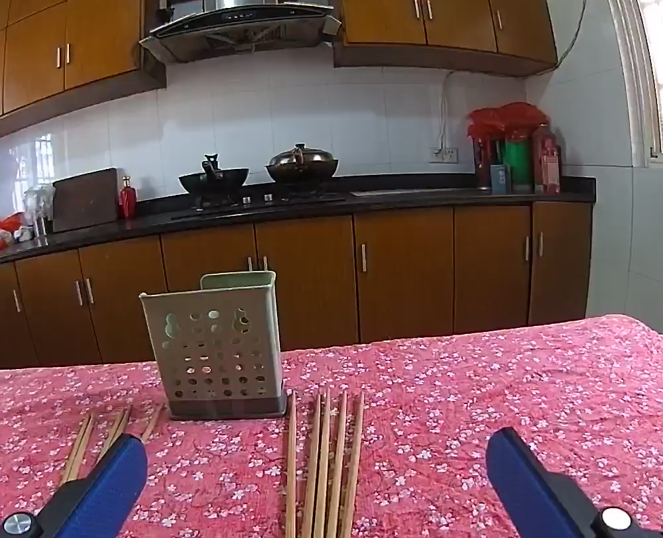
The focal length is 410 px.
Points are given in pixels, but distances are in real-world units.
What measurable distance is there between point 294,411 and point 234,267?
1.209 m

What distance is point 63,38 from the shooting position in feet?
4.691

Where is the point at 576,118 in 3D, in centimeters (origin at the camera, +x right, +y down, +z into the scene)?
(120.5, -78.1, 167.0)

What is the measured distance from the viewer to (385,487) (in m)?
0.285

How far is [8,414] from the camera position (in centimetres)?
38.1

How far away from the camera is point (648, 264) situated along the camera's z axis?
1.311m

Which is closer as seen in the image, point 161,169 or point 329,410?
point 329,410

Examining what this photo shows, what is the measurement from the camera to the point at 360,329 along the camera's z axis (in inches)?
65.50

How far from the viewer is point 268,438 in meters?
0.358

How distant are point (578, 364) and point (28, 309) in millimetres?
1979

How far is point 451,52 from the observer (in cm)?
172.3

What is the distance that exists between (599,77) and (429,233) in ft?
3.738

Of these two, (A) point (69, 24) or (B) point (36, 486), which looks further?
(A) point (69, 24)

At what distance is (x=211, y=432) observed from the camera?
369 mm

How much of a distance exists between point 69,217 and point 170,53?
101.6cm

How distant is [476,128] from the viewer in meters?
1.985

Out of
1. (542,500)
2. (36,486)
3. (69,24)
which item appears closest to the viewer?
(542,500)

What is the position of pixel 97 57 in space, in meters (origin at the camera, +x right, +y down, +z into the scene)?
(-1.053, -1.017, 1.482)

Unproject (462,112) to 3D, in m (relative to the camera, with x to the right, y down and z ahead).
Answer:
(0.722, -0.882, 2.079)

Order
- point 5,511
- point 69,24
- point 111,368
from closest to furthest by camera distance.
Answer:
point 5,511 → point 111,368 → point 69,24

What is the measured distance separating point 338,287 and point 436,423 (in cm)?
124.7

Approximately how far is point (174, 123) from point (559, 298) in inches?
82.57

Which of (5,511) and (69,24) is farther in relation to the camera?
(69,24)
